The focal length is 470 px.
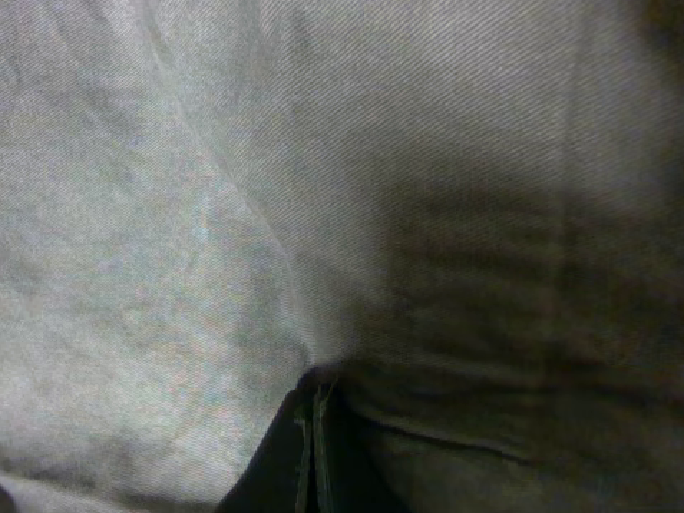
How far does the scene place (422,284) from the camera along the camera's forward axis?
0.08m

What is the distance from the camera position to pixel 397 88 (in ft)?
0.26

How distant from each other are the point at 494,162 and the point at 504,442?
0.05 metres

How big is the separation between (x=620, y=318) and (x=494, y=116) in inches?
1.49

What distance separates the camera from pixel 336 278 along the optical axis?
88 millimetres

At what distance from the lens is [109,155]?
0.10 m

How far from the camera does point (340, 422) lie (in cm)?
7.6

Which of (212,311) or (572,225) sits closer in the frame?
(572,225)

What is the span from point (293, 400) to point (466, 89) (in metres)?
0.06

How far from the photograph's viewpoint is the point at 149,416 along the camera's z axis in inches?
4.12

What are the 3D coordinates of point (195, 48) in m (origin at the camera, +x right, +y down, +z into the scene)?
(-0.029, -0.042, 0.091)

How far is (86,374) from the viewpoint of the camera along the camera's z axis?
0.11m

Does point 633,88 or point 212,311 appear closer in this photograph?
point 633,88

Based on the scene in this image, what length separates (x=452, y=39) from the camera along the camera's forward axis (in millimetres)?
76

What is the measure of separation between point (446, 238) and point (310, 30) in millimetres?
44

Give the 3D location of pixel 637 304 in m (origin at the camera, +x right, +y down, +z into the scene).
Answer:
(0.046, 0.008, 0.075)

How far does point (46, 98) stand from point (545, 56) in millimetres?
104

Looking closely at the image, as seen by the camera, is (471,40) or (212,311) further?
(212,311)

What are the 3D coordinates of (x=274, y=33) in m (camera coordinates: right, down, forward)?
(-0.013, -0.041, 0.085)

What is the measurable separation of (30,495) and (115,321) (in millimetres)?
60

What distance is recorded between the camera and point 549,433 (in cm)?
8.2
